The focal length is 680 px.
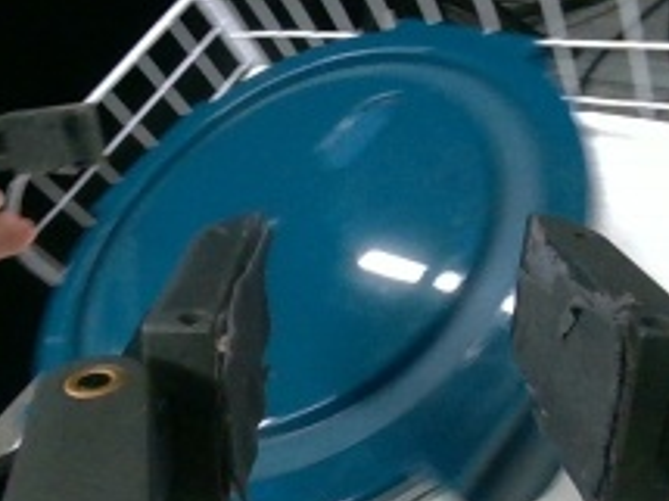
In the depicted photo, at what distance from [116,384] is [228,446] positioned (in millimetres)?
16

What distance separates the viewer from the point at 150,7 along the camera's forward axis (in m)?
1.19

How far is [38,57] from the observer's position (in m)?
1.06

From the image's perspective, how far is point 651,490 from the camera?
0.07 metres

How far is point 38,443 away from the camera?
0.200ft

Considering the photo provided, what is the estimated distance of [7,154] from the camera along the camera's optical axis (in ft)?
0.82

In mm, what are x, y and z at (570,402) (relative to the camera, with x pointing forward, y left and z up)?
(81, -28, -18)

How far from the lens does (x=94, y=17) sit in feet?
3.65

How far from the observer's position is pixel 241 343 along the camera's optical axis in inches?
3.25

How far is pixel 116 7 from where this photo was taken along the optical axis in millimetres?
1137

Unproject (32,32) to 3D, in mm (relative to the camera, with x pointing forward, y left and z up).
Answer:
(1041, 472, 341)

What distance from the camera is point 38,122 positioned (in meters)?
0.25

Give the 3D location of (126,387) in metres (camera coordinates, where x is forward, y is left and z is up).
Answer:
(0.069, 0.021, -0.014)
